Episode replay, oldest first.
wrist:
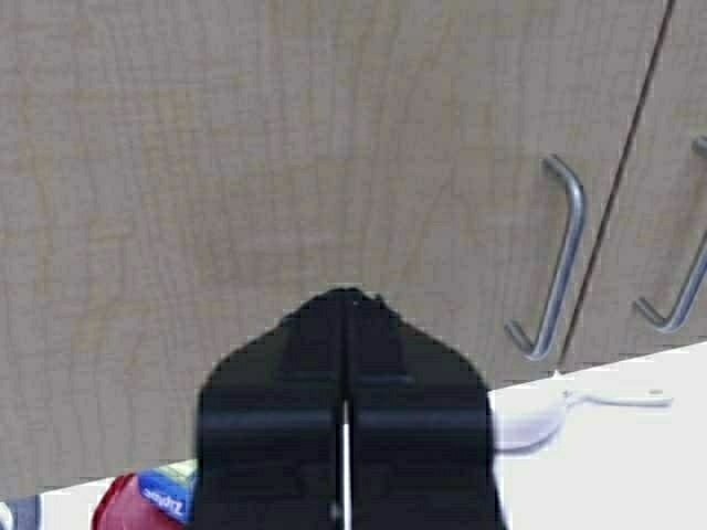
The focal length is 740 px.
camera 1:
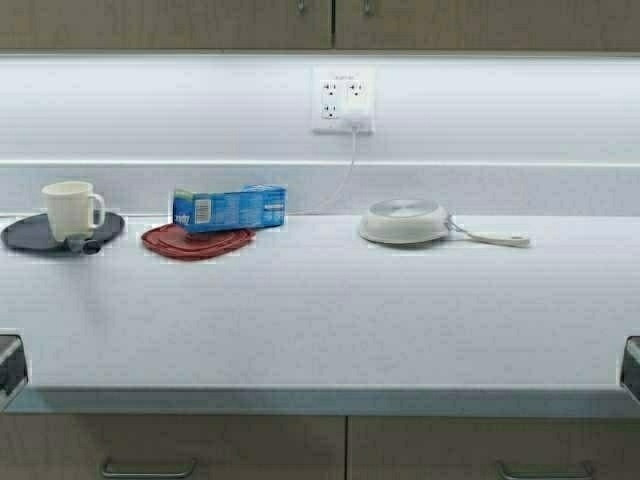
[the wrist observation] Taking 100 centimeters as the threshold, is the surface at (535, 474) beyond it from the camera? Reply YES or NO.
NO.
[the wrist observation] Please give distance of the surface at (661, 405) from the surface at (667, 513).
Approximately 13.1 centimeters.
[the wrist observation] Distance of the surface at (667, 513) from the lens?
Approximately 64.0 centimeters.
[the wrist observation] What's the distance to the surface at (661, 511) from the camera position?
Approximately 64.2 centimeters.
